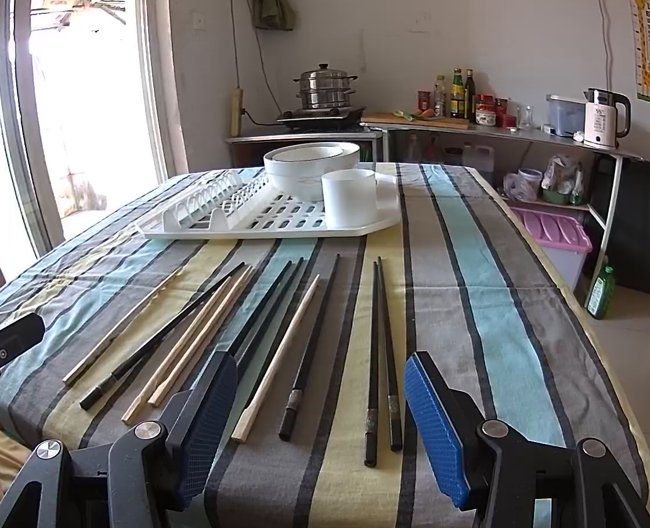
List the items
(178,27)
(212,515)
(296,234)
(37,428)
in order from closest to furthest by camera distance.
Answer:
(212,515)
(37,428)
(296,234)
(178,27)

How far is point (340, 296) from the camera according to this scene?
32.5 cm

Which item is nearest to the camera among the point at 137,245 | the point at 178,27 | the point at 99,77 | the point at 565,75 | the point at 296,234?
the point at 296,234

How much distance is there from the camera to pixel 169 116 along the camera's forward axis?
1.312 metres

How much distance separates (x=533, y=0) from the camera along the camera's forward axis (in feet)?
3.796

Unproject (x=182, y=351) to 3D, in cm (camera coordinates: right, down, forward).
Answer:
(-11.4, 7.0, 26.5)

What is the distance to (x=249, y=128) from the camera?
171.0 cm

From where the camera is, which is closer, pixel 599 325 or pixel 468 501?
pixel 468 501

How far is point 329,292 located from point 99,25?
10.509ft

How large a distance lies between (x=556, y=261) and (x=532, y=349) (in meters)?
1.273

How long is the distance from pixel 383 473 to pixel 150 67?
1561 millimetres

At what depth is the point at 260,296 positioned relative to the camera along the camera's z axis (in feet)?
1.091

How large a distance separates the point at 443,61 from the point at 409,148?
0.504 m

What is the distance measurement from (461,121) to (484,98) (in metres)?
0.284

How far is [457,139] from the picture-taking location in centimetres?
154.1

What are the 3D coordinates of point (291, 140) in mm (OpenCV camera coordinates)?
(-142, -532, 1470)

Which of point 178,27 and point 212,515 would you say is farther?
point 178,27

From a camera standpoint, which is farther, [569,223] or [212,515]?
[569,223]

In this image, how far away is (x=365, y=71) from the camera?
5.454 feet

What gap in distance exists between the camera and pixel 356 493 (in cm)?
15.6

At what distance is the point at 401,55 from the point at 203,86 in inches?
38.55

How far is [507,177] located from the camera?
1515 millimetres

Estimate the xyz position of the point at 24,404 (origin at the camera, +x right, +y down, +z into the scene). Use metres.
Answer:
(-0.245, 0.114, 0.197)
